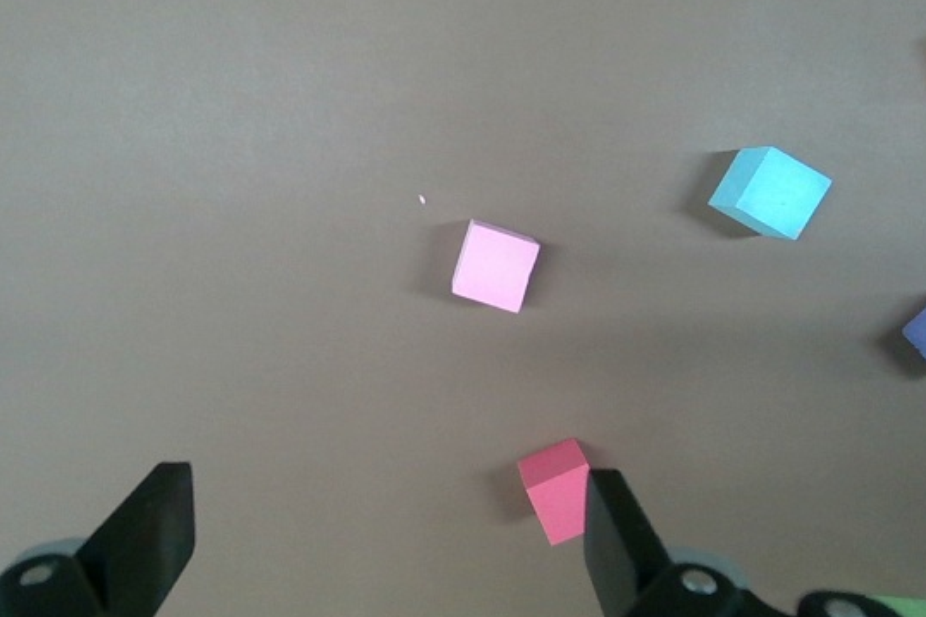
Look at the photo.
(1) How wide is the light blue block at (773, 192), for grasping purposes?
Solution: 78 millimetres or so.
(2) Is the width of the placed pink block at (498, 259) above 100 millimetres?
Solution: No
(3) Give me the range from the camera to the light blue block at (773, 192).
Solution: 561 millimetres, roughly.
